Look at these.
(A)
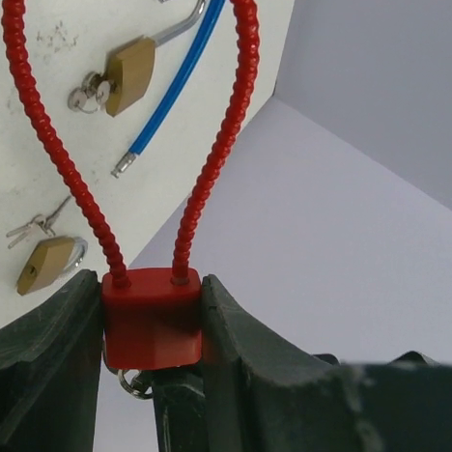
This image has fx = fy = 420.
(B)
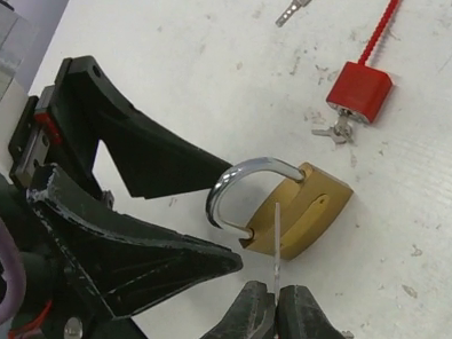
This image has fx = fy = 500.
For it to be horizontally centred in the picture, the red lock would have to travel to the left.
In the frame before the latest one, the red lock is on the left.
